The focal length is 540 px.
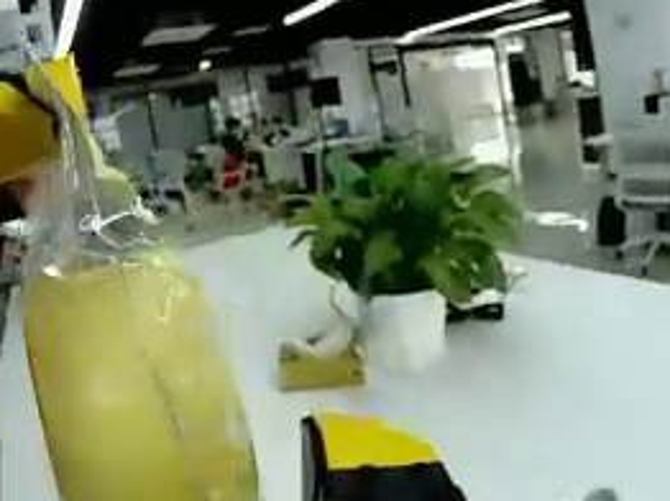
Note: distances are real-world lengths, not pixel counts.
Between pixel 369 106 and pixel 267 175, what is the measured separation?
4.430 ft

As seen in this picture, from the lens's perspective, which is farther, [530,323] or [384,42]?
[384,42]

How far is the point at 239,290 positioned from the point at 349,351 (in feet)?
1.940

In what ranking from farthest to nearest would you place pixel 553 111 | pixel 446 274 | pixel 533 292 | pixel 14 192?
pixel 553 111, pixel 533 292, pixel 446 274, pixel 14 192

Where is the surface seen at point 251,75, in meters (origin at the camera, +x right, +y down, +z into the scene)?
(-0.853, -1.899, 5.621)

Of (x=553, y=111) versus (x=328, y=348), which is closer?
(x=328, y=348)

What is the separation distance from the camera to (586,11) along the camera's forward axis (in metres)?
4.705

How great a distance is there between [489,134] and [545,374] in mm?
5215

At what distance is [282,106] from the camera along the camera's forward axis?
18.809 feet

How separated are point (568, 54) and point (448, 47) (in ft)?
4.489

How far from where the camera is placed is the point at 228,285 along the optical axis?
4.566 feet

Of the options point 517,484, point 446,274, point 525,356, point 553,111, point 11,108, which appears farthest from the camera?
point 553,111

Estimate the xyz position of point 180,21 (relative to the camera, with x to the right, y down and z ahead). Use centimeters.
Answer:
(-148.8, -233.9, 499.2)

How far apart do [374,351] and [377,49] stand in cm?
536.3

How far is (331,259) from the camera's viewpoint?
862mm

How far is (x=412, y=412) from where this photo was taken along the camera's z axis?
727mm

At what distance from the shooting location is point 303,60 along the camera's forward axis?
18.836 feet

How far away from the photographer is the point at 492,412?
69.6 centimetres

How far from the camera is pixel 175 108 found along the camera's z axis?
538.5 centimetres

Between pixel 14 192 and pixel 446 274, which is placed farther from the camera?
pixel 446 274

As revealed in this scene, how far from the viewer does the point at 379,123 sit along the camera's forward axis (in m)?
5.699

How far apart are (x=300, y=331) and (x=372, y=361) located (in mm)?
235

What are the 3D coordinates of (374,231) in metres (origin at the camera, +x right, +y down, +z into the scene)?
(0.057, -0.026, 0.779)
